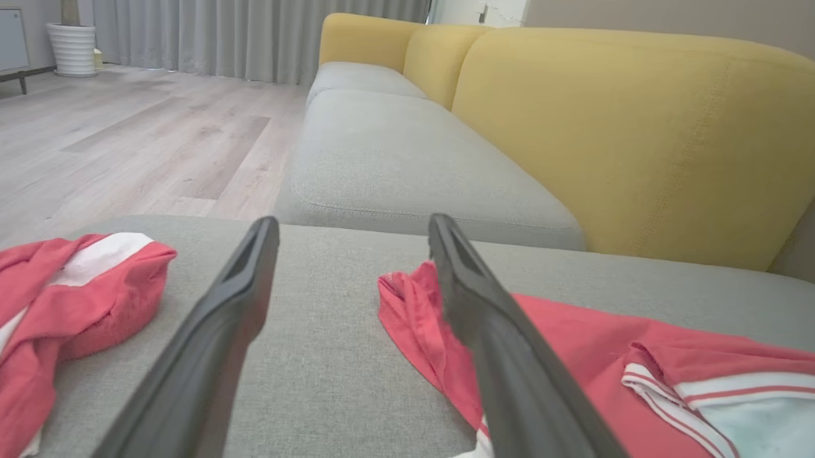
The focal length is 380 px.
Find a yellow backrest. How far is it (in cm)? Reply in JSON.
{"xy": [674, 129], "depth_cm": 58.2}
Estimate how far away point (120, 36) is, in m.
3.472
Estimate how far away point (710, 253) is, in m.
0.620
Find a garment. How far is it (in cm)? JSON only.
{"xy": [51, 301], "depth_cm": 24.9}
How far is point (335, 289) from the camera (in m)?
0.357
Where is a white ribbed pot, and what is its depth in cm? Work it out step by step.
Location: (72, 38)
Edge pixels: (53, 51), (94, 48)
Apparent size = sqrt((94 - 53)^2 + (51 - 48)^2) = 41 px
True size: about 28.8 cm
Depth = focal length * true size / apparent size = 380 * 28.8 / 41 = 266.9 cm
